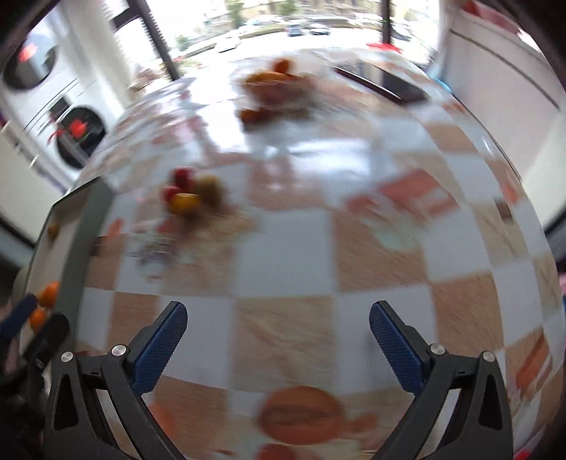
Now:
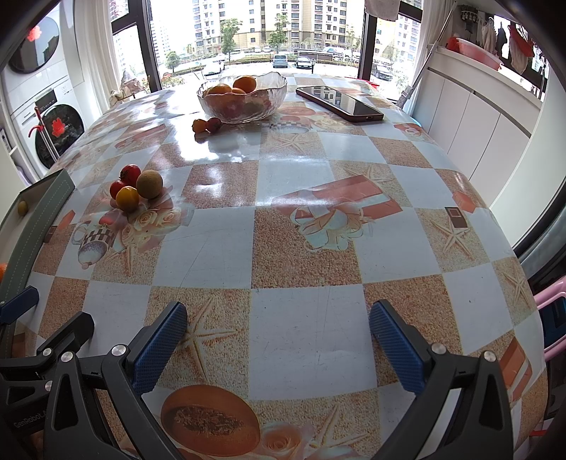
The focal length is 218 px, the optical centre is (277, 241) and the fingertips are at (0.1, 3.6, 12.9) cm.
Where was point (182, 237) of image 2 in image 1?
[257, 244]
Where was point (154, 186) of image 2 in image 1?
[213, 189]
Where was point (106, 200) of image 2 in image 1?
[157, 206]
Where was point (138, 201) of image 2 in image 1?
[197, 207]
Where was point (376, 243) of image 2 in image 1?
[438, 242]
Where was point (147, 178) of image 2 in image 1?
[205, 181]
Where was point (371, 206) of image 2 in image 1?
[431, 202]
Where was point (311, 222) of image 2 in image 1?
[380, 221]
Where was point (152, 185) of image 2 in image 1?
[211, 188]
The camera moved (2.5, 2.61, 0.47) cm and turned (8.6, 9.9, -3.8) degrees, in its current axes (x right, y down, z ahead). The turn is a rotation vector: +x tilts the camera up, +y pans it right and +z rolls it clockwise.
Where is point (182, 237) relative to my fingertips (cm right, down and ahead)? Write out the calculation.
In image 1: (257, 244)
Lens distortion: small
Corrected for the turn = (257, 244) rotated by (-8.6, -9.9, 3.8) degrees = (216, 275)
Shift in y = 275 - 237 = 38 px
Pixels from centre = 275 - 241 = 34 px
Depth = (focal length * move down - pixels from centre * move ahead) / shift = (218 * 2.61 - 34 * 0.47) / 38 = (568.98 - 15.98) / 38 = 553 / 38 = 14.6 cm
Right of the camera ≈ -6.8 cm
Down from the camera ≈ -0.3 cm
Offset = (right, down, depth) - fingertips = (-6.8, -0.3, 14.6) - (0.1, 3.6, 12.9) = (-6.9, -3.9, 1.7) cm
Between the fingers? no
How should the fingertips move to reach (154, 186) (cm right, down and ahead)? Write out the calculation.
In image 1: (213, 189)
Lens distortion: too large to triangulate
Depth by eye ≈ 16.0 cm
Right of the camera ≈ -10.5 cm
Down from the camera ≈ -4.7 cm
Offset = (right, down, depth) - fingertips = (-10.5, -4.7, 16.0) - (0.1, 3.6, 12.9) = (-10.6, -8.3, 3.1) cm
Between the fingers? no
